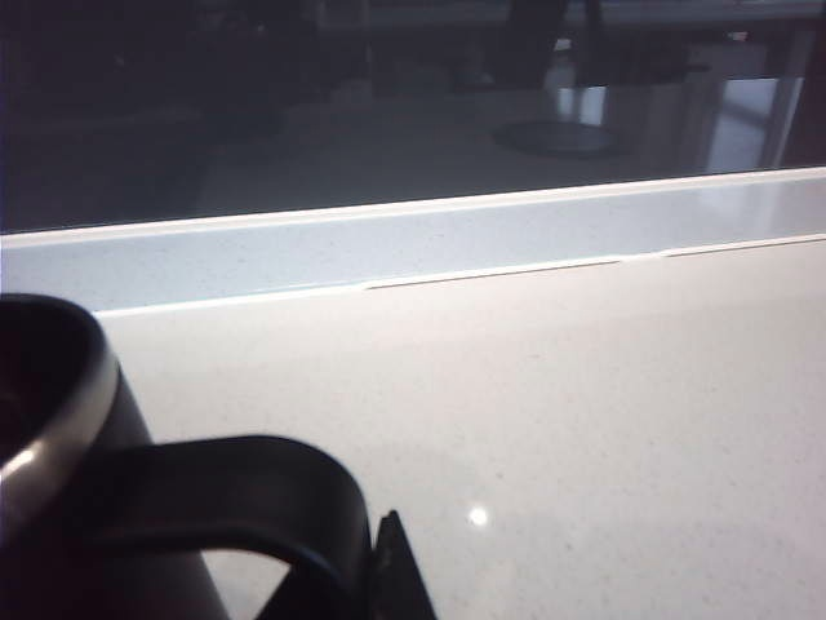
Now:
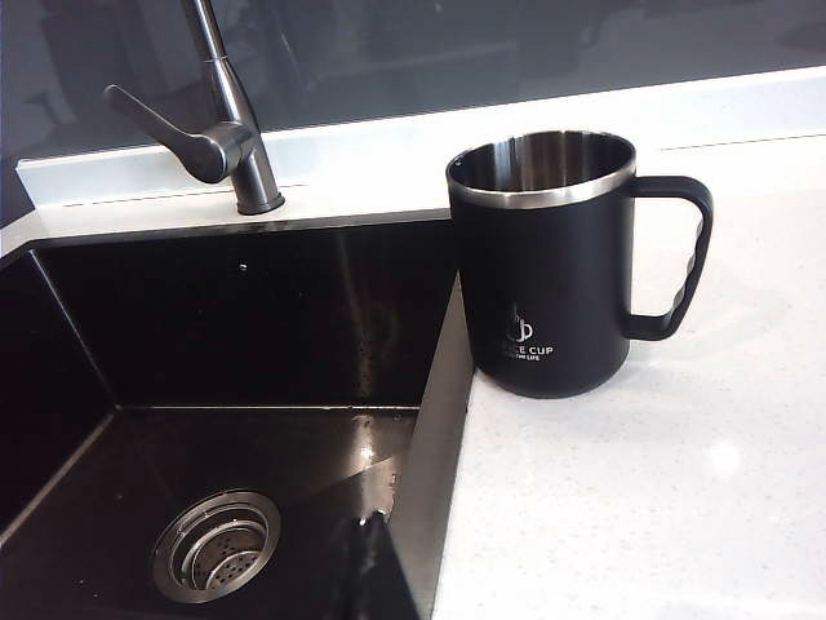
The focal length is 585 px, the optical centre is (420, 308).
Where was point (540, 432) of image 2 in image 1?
out of view
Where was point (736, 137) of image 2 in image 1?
[459, 272]
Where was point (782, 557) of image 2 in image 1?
out of view
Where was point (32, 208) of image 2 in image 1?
out of view
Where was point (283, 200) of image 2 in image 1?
out of view
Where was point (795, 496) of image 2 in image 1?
out of view
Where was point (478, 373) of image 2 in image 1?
out of view
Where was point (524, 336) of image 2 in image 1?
out of view
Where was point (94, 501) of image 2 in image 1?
out of view
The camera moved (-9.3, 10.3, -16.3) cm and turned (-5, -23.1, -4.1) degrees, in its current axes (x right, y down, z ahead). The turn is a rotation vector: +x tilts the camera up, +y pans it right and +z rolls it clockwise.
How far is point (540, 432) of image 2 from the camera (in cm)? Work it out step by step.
In image 1: out of view, so can't triangulate
Depth by eye ≈ 27.5 cm
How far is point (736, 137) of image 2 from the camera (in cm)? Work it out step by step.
In image 1: (459, 272)
Lens distortion: small
Corrected for the turn = (459, 272) rotated by (5, 23.1, 4.1) degrees = (724, 225)
Parallax in y = 225 − 137 = 88 px
Pixels from centre = 225 − 308 = -83 px
Depth = (focal length × move down − pixels from centre × move ahead) ÷ parallax = (585 × 10.3 − (-83) × (-16.3)) ÷ 88 = (6025.5 − 1352.9) ÷ 88 = 4672.6 ÷ 88 = 53.1 cm
